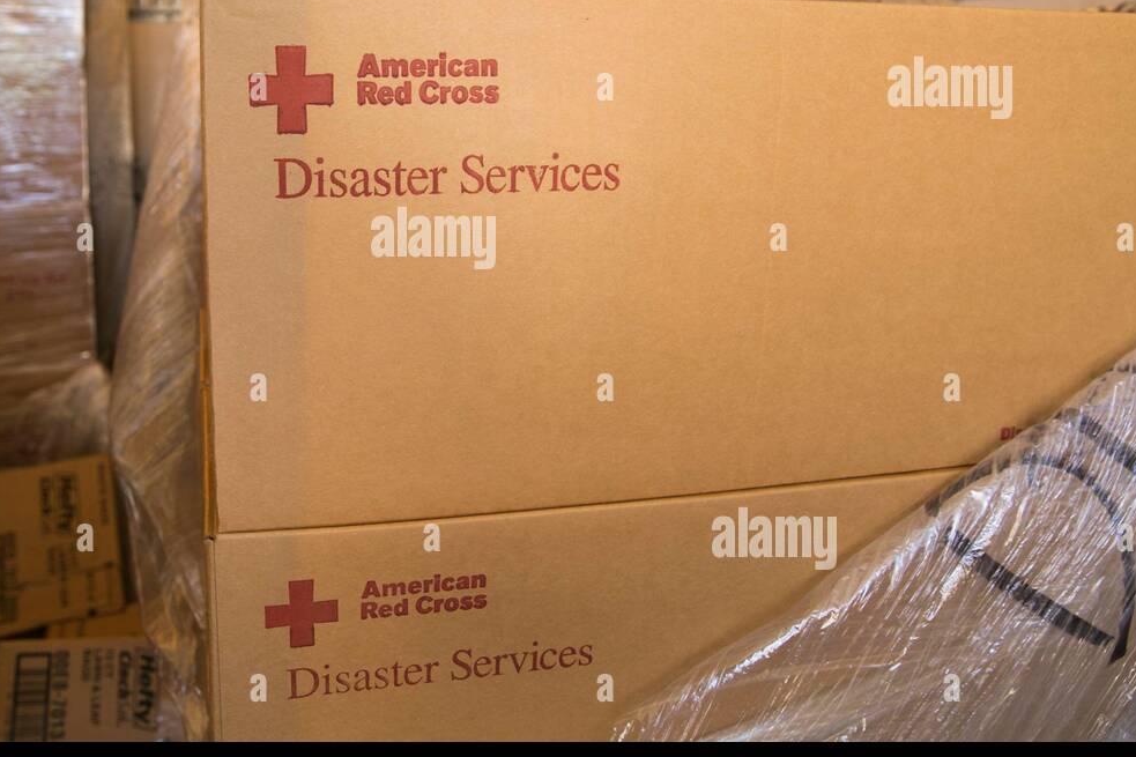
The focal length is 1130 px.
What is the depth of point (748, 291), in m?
0.85
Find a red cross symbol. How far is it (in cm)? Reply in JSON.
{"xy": [292, 89], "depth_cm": 75.5}
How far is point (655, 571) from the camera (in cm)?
85.7
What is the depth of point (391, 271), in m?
0.78
